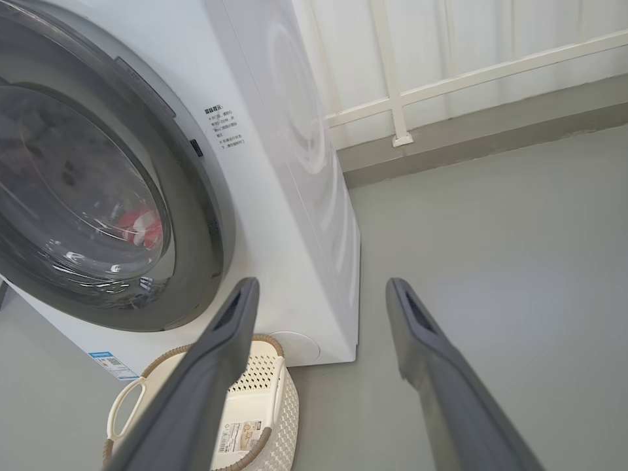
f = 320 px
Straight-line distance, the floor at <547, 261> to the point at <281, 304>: 23 inches.
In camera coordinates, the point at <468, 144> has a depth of 44 inches.
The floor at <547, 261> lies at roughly 27 inches from the camera.
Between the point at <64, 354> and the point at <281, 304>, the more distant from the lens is the point at <64, 354>.
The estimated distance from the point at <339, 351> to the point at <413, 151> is 34 inches.
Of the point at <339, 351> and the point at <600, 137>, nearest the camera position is the point at <339, 351>.
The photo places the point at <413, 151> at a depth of 47 inches.
